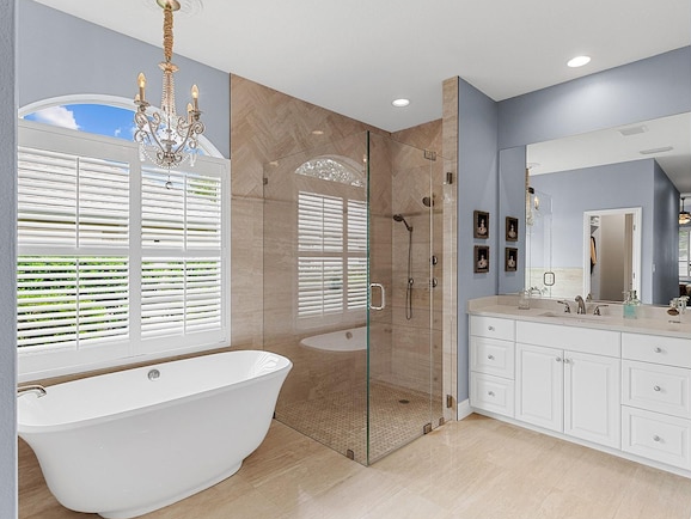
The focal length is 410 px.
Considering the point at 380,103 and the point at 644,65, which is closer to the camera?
the point at 644,65

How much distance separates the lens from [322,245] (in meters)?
3.21

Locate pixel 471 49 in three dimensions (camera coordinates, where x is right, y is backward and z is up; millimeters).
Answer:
(883, -2808, 1466)

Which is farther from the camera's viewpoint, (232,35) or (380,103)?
(380,103)

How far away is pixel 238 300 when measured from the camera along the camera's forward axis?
10.8 ft

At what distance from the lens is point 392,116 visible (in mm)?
4256

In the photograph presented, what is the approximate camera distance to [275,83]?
3.40m

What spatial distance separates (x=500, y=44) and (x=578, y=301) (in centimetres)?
209

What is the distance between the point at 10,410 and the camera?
0.74 metres

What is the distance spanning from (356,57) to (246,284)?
1.94 metres

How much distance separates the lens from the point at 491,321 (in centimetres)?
325

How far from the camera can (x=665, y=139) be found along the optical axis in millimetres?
2854

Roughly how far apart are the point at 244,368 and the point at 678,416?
2.82m

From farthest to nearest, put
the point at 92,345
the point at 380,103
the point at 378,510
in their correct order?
1. the point at 380,103
2. the point at 92,345
3. the point at 378,510

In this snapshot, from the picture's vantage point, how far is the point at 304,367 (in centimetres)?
336

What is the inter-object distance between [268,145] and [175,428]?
7.68ft

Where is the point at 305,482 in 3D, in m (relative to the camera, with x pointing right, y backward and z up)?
(-0.24, -2.41, -1.32)

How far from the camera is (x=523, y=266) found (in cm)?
368

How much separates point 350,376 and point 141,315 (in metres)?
1.54

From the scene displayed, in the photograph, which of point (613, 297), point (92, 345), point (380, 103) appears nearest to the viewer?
point (92, 345)

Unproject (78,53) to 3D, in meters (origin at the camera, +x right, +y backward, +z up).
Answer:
(-1.62, -2.48, 1.25)

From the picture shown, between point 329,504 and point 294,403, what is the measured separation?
3.90 feet

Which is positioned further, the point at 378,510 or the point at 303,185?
the point at 303,185
